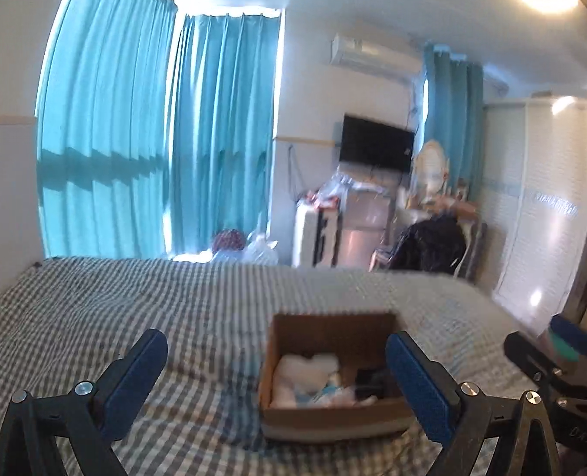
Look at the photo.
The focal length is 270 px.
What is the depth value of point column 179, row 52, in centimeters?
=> 182.3
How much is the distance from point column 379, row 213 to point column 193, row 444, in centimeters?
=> 212.3
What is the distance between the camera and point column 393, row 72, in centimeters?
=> 206.7
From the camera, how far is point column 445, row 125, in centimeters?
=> 226.5
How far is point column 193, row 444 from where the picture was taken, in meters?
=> 0.234
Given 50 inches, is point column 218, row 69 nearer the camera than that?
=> No.
